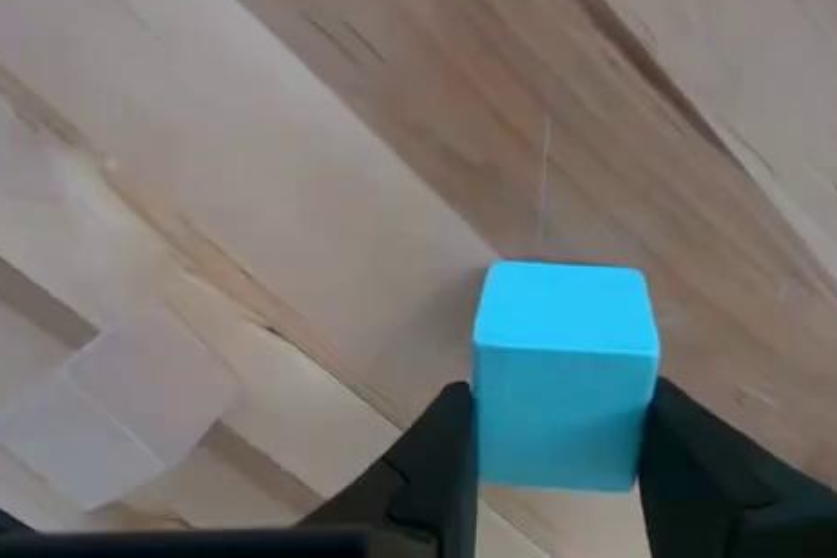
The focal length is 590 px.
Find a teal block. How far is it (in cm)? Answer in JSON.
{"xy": [566, 343], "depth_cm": 9.2}
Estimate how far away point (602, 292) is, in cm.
10.5
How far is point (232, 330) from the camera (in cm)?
13.6
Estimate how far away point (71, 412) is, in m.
0.158
